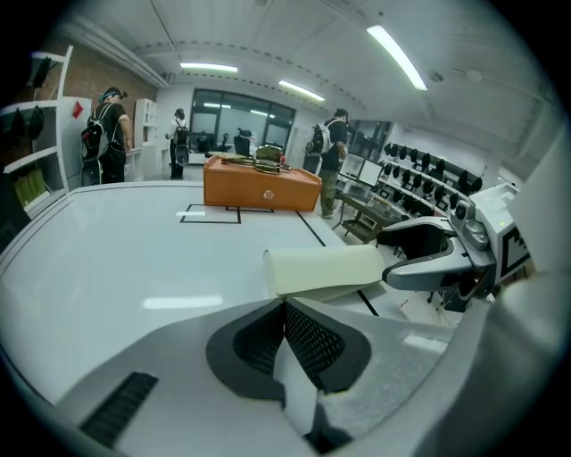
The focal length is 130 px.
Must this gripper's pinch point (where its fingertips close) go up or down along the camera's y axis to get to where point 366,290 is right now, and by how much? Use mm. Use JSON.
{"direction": "down", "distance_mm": 28}

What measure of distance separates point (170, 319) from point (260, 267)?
10.3 cm

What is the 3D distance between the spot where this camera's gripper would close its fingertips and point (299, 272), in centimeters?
1.8

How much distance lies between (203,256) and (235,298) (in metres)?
0.065

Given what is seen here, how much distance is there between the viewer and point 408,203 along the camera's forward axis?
1893mm

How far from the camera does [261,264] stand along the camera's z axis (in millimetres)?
155

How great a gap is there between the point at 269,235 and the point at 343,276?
121 millimetres

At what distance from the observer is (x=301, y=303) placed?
0.302 ft

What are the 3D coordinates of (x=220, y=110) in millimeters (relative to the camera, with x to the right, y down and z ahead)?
(-1940, -3677, 3127)

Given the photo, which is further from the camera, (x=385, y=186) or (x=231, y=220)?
(x=385, y=186)

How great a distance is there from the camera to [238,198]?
24.9cm

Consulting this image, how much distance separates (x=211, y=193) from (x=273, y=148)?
0.149m

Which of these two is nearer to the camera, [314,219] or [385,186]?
[314,219]

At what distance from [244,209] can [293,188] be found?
107mm

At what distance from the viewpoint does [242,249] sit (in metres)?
0.167

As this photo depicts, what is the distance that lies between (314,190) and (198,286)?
0.276 m

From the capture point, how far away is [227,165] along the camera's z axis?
24.6 centimetres

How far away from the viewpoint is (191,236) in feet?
0.531

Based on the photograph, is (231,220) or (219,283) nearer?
(219,283)

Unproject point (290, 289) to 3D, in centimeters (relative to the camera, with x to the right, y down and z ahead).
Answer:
(0.6, 5.1, 10.7)

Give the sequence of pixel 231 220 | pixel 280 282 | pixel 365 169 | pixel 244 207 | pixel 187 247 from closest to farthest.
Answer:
pixel 280 282 → pixel 187 247 → pixel 231 220 → pixel 244 207 → pixel 365 169

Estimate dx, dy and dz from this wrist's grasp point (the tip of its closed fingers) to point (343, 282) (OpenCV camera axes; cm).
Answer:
(5.1, 0.0, 1.3)

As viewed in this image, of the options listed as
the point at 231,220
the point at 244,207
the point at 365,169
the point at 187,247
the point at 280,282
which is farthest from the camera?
the point at 365,169

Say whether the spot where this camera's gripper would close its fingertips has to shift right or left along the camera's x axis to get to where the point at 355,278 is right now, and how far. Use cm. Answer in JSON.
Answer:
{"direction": "right", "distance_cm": 7.0}

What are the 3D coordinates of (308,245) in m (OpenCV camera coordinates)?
(0.039, 0.026, 0.210)

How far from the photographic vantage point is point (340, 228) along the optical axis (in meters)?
2.095

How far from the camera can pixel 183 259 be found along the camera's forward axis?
0.129 m
